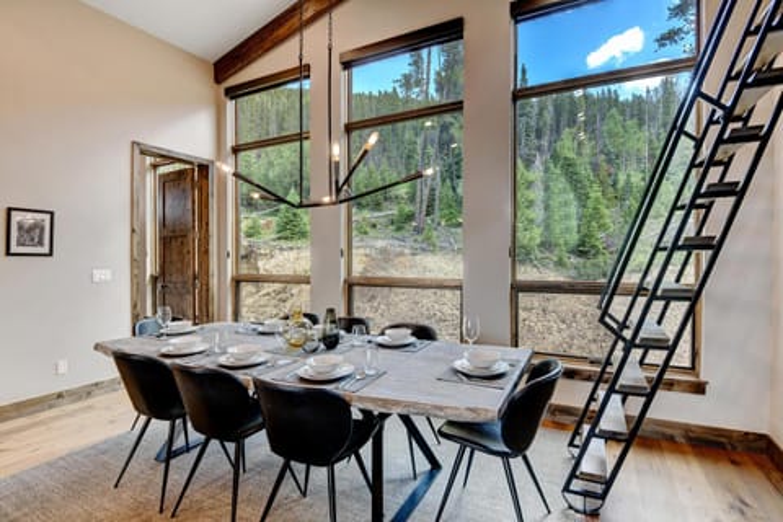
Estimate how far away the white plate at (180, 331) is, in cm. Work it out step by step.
Endpoints: (160, 330), (198, 330)
Actual size ≈ 29.1 cm
Size in the image = 198 − 160 = 38 px
Focal length ≈ 420 px
Depth = focal length × actual size ÷ size in the image = 420 × 29.1 ÷ 38 = 321.6 cm
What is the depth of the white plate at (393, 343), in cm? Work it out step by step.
Endpoints: (375, 342), (415, 342)
Actual size ≈ 26.7 cm
Size in the image = 415 − 375 = 40 px
Depth = focal length × actual size ÷ size in the image = 420 × 26.7 ÷ 40 = 280.4 cm
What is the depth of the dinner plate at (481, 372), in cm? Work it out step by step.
Endpoints: (452, 366), (510, 368)
Actual size ≈ 29.9 cm
Size in the image = √((510 − 452)² + (368 − 366)²) = 58 px
Depth = focal length × actual size ÷ size in the image = 420 × 29.9 ÷ 58 = 216.5 cm
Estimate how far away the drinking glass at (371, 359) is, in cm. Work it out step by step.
Endpoints: (370, 344), (370, 375)
Actual size ≈ 16.6 cm
Size in the image = 375 − 344 = 31 px
Depth = focal length × actual size ÷ size in the image = 420 × 16.6 ÷ 31 = 224.9 cm
